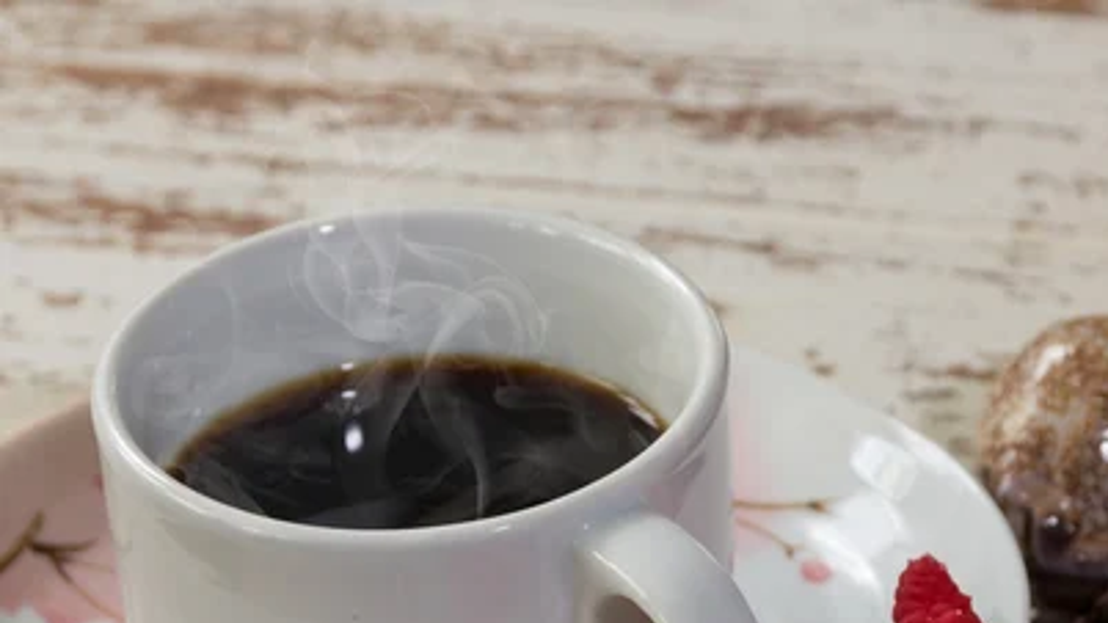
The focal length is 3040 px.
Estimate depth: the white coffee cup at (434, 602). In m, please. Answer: 0.343 meters.
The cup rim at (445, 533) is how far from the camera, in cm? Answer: 34.0 centimeters.
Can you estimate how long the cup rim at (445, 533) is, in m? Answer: 0.075 meters.
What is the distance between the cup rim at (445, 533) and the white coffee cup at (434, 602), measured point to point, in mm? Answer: 9 millimeters.
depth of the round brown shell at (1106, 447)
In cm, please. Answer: 44.3 centimeters.
